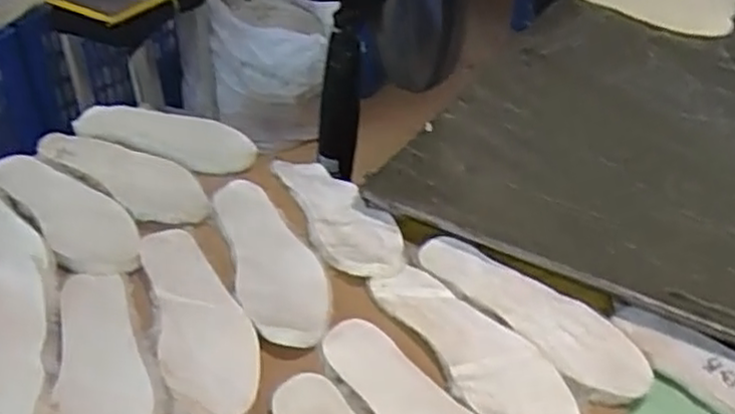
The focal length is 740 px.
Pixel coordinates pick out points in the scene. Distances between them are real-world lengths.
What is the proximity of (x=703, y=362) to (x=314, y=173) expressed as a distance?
0.504 metres

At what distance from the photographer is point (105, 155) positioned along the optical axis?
958 mm

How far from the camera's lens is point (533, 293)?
2.617 feet

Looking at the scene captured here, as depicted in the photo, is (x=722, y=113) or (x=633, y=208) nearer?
(x=633, y=208)

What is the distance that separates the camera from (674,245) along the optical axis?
0.849m

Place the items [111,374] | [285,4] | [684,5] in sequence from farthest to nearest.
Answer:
[285,4], [684,5], [111,374]

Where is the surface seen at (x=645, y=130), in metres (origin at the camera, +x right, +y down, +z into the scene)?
(0.398, -0.110, 1.054)

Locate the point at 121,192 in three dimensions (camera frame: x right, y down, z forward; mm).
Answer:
(-302, -18, 905)

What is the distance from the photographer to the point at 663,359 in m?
0.744

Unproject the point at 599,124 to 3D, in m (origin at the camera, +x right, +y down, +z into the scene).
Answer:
(0.332, -0.118, 1.050)

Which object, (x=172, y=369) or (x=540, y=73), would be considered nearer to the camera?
(x=172, y=369)

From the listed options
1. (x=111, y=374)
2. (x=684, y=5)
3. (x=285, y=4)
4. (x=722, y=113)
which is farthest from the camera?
(x=285, y=4)

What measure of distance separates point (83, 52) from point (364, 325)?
4.839 ft

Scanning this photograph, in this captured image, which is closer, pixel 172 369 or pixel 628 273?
pixel 172 369

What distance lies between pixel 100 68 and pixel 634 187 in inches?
60.06

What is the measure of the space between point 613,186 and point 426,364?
1.221 ft

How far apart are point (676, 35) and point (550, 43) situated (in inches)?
9.93

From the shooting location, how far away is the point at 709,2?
127.6cm

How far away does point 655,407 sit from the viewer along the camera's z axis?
69.4 centimetres

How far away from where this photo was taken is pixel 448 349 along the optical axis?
73.9 cm

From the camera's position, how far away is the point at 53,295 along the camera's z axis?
2.447 feet

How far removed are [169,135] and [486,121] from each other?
44.2 centimetres

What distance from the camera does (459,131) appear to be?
1023 millimetres
